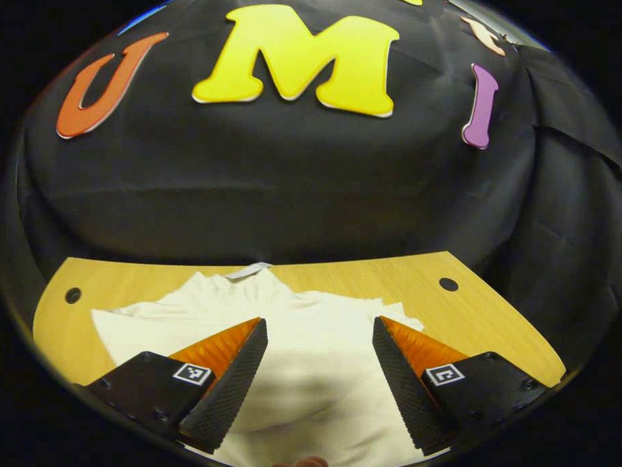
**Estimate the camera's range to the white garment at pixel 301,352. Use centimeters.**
Roughly 23.2 cm from the viewpoint.

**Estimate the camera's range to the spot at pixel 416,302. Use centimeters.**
Roughly 34.2 cm from the viewpoint.

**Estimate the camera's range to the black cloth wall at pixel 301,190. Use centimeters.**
Roughly 36.3 cm from the viewpoint.

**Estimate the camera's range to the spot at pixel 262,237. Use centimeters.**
Roughly 39.9 cm from the viewpoint.

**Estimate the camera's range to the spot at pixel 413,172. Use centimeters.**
Roughly 39.2 cm from the viewpoint.

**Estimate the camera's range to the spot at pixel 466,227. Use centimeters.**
Roughly 52.1 cm from the viewpoint.

